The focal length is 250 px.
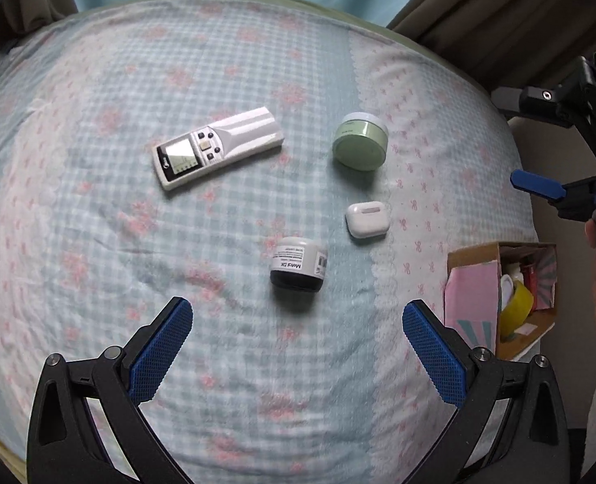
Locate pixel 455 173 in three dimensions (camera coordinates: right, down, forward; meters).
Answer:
(0.287, -0.120, 0.378)

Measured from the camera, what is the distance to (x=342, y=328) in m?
0.280

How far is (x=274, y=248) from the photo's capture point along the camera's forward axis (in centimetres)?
27.6

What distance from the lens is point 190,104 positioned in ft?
0.894

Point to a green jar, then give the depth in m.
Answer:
(359, 141), 0.270 m

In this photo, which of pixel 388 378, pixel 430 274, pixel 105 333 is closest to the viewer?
pixel 105 333

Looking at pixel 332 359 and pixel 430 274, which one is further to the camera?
pixel 430 274

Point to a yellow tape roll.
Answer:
(516,309)

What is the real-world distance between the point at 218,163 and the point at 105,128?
0.181m

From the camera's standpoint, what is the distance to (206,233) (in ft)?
0.843

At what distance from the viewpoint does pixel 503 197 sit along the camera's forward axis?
16.52 inches

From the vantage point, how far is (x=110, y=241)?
0.224 m

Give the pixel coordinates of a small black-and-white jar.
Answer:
(297,265)

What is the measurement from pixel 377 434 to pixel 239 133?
437mm

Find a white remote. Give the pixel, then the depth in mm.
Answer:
(216, 146), 260 mm

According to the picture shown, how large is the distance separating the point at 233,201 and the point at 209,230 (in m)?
0.042

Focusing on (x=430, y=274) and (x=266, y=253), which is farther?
(x=430, y=274)

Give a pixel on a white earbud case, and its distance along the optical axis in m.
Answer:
[366,220], 0.296 m

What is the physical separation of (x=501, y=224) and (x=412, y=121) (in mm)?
291

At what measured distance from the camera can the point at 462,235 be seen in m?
0.358

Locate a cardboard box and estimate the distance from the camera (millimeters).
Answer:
[471,289], 282 millimeters

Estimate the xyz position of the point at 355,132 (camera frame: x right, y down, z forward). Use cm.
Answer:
(6.6, -12.5, 26.3)

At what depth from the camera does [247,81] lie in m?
0.300
